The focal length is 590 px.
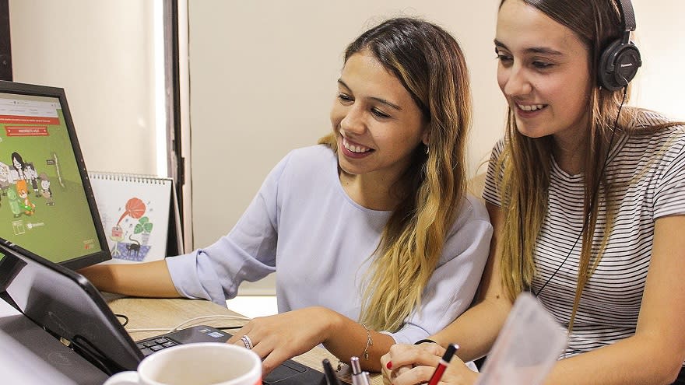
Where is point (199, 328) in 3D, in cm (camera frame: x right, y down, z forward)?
(-22, 21, 93)

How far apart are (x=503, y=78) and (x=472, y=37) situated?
3.51ft

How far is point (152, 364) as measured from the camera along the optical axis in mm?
409

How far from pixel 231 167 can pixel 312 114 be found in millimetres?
348

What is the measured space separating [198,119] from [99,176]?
905mm

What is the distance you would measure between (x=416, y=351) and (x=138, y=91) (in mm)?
1741

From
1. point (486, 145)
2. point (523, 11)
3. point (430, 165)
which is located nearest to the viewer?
point (523, 11)

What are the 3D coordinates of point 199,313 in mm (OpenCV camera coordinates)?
(-258, 218, 1065)

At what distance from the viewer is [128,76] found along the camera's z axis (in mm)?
2137

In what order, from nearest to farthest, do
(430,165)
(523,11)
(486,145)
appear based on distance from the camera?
(523,11) → (430,165) → (486,145)

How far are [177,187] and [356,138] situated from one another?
4.05ft

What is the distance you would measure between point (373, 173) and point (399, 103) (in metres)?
0.17

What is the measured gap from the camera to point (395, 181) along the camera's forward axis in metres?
1.19

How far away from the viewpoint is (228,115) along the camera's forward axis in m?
2.09

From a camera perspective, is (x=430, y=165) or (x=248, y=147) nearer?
(x=430, y=165)

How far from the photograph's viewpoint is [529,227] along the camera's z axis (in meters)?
1.11

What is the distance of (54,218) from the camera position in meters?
1.01

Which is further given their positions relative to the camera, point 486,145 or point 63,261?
point 486,145

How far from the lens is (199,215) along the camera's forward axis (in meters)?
2.14

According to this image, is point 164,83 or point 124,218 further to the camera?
point 164,83

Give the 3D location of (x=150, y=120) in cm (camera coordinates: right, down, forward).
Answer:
(-72, -27, 222)

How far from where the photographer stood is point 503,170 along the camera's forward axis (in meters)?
1.19

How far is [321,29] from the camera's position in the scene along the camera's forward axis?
6.72 ft
